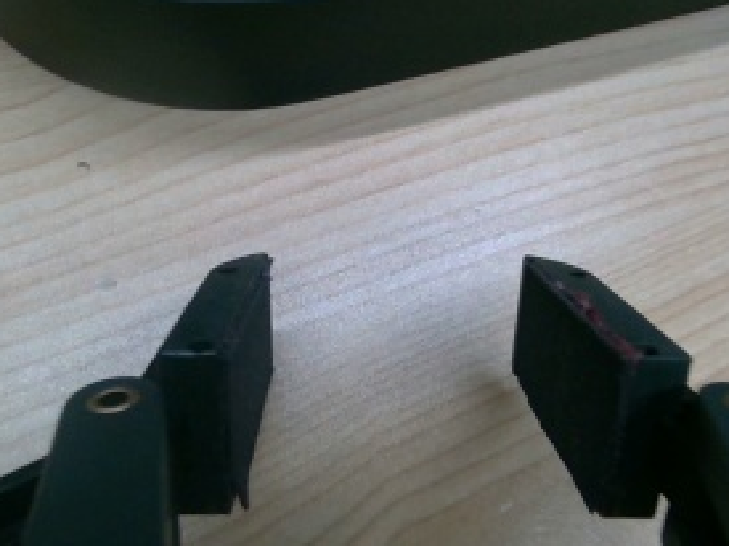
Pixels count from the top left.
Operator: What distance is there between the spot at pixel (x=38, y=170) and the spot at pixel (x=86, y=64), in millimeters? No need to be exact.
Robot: about 27 mm
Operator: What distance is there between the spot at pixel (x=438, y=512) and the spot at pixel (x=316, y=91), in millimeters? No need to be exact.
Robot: about 96 mm
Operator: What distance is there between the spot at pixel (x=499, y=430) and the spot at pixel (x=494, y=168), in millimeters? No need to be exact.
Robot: about 62 mm
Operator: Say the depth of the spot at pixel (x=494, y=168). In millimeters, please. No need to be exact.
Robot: about 138 mm
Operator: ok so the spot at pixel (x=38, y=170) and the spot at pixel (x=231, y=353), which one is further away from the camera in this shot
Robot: the spot at pixel (x=38, y=170)
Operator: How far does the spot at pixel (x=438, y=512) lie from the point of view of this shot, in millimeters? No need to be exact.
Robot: about 99 mm
